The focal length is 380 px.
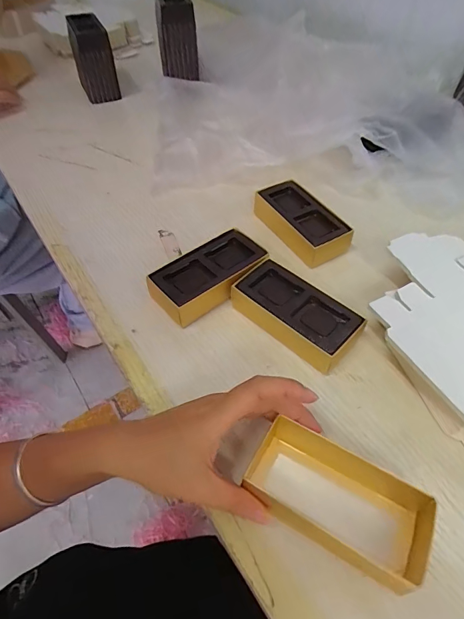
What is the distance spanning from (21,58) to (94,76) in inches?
5.21

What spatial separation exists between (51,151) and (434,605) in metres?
0.679

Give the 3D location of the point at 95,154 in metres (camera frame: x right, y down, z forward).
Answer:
(-0.210, -0.238, 0.590)

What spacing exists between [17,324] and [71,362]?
24.9 centimetres

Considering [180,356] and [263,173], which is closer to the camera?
[180,356]

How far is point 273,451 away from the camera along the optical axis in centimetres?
29.7

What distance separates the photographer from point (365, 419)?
0.317 meters

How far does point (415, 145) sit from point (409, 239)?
0.204 meters

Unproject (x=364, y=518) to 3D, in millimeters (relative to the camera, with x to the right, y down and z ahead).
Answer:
(92, 145, 268)

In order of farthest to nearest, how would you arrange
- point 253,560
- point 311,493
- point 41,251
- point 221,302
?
point 41,251 > point 221,302 > point 311,493 > point 253,560

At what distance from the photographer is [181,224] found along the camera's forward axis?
0.477 metres

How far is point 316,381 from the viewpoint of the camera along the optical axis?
0.335 meters

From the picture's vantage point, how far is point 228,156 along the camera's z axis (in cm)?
50.0

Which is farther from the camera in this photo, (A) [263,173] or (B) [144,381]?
(A) [263,173]

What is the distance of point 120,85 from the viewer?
2.735ft

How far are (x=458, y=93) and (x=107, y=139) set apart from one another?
0.537m

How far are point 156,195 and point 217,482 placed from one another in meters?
0.376

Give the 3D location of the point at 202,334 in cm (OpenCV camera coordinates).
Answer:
(-2.8, 2.4, 36.7)

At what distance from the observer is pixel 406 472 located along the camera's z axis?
0.287 metres

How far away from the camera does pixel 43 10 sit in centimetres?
91.3

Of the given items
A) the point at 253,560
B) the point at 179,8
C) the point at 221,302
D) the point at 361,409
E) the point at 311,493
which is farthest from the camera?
the point at 179,8

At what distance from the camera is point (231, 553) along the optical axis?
0.257 meters

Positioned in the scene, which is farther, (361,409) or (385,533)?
(361,409)
